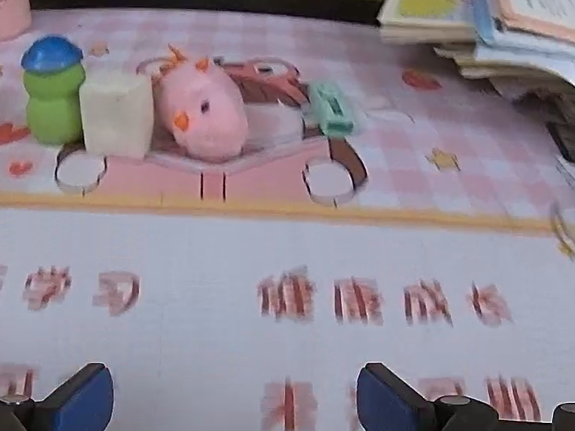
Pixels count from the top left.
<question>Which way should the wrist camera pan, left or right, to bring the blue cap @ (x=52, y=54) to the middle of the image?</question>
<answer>left</answer>
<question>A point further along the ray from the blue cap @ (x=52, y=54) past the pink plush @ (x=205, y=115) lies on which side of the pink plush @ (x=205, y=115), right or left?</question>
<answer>right</answer>
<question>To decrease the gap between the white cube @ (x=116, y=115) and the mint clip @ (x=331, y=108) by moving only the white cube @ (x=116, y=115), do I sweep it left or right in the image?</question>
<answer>right</answer>
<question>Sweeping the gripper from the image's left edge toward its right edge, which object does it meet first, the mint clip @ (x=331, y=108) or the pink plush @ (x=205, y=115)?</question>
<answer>the pink plush</answer>
